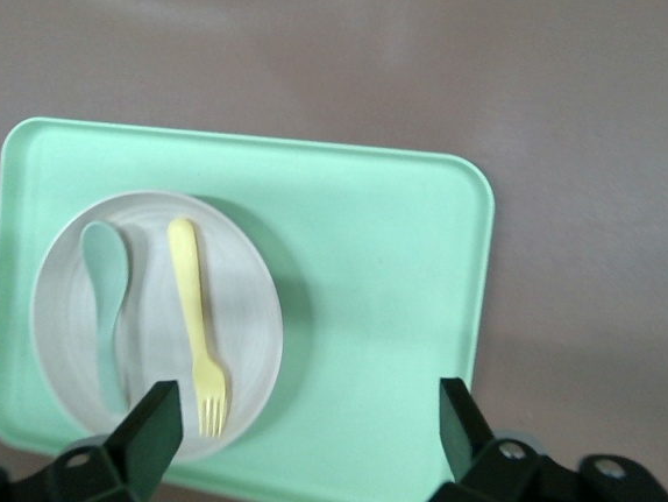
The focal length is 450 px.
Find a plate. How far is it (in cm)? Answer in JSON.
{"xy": [246, 324], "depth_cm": 33.2}
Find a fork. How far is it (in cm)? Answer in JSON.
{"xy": [210, 380], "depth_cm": 33.2}
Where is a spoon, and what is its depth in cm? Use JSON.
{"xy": [102, 246], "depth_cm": 33.4}
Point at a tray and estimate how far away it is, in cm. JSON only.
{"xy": [369, 237], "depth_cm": 31.7}
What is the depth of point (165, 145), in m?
0.340
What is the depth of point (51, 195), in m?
0.357
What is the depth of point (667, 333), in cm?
29.1
